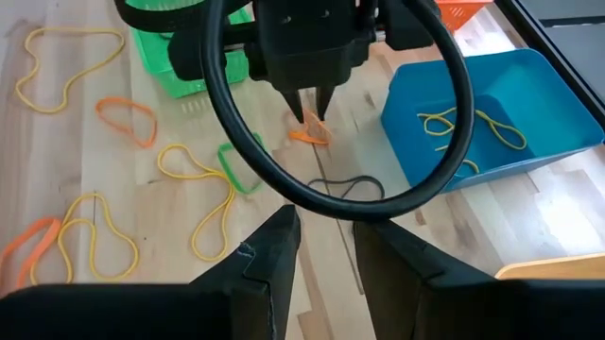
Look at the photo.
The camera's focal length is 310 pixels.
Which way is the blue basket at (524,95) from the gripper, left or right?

Right

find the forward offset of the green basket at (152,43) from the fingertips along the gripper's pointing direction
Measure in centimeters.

28.7 cm

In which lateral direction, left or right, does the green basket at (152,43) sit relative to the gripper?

Left

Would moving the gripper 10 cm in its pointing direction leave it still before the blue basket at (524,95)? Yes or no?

Yes

